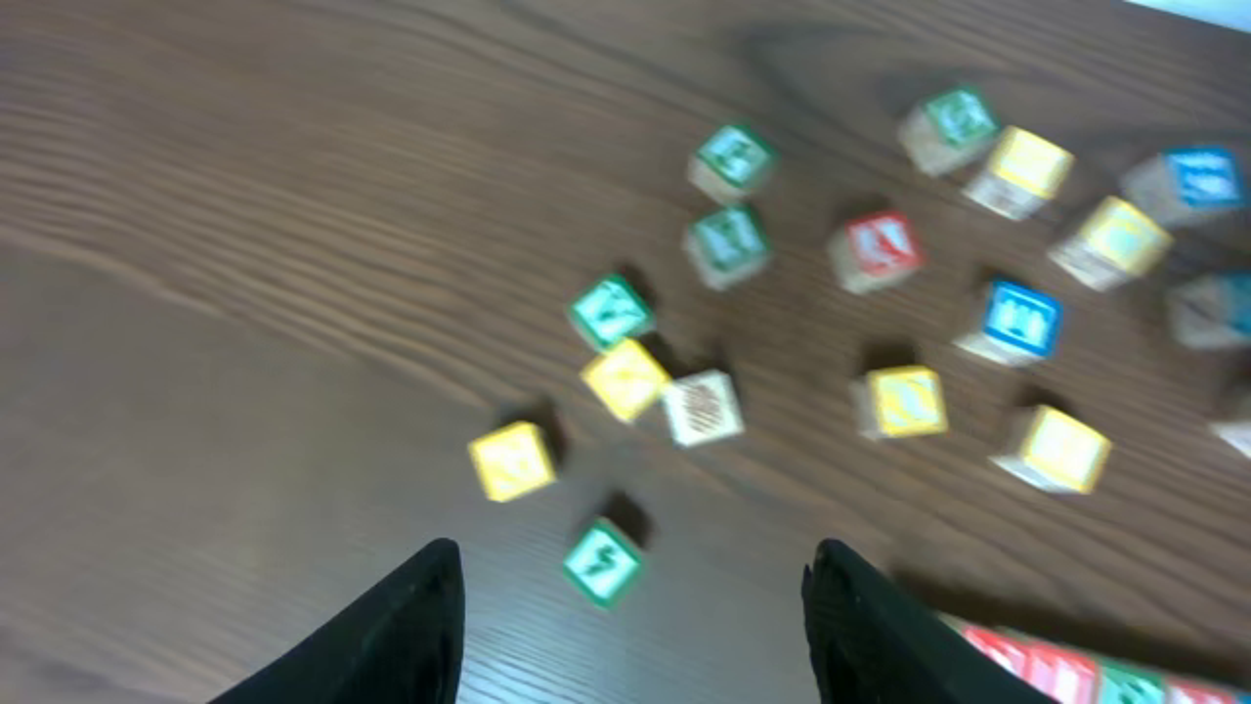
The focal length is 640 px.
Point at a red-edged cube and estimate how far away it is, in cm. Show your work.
Pixel: (874, 251)
Edges: (833, 264), (915, 240)
Size in the image = √((915 - 833)² + (264 - 240)²) = 85 px
Actual size ≈ 4.2 cm
Depth = focal length · actual size / size in the image = 640 · 4.2 / 85 = 31.6 cm
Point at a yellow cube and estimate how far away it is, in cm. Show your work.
Pixel: (628, 378)
Edges: (604, 352), (648, 403)
Size in the image = √((648 - 604)² + (403 - 352)²) = 67 px
Actual size ≈ 3.3 cm
Depth = focal length · actual size / size in the image = 640 · 3.3 / 67 = 31.5 cm
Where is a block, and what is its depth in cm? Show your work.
Pixel: (1019, 182)
Edges: (991, 156), (1051, 197)
Size in the image = √((1051 - 991)² + (197 - 156)²) = 73 px
Actual size ≈ 3.6 cm
Depth = focal length · actual size / size in the image = 640 · 3.6 / 73 = 31.6 cm
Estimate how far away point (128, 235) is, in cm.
36.2
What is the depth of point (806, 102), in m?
0.368
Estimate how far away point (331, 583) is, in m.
0.323
